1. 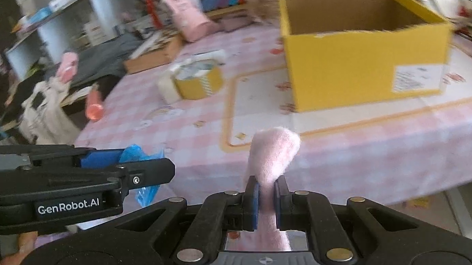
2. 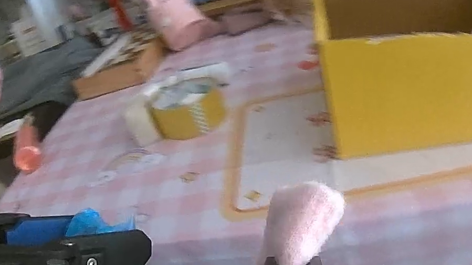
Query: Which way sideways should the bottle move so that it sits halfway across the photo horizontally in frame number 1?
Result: Right.
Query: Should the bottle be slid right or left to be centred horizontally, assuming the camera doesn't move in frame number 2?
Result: Right.
